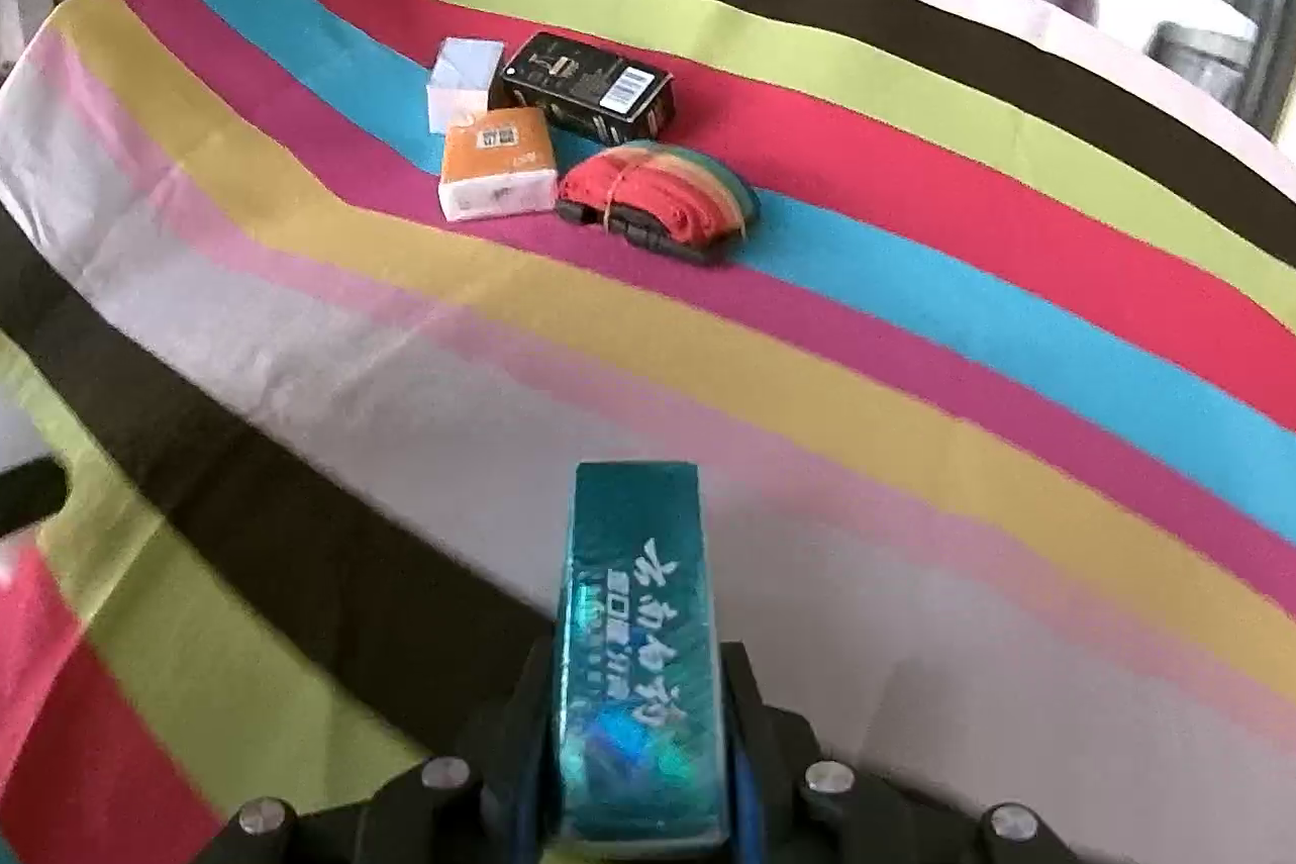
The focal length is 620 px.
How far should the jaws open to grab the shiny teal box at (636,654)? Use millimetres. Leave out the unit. 27
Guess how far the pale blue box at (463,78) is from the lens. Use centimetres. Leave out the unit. 27.1
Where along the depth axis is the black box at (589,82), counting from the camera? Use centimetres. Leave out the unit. 27.2
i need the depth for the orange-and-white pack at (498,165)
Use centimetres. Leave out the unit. 26.1
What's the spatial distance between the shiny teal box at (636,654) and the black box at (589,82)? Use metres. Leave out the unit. 0.299
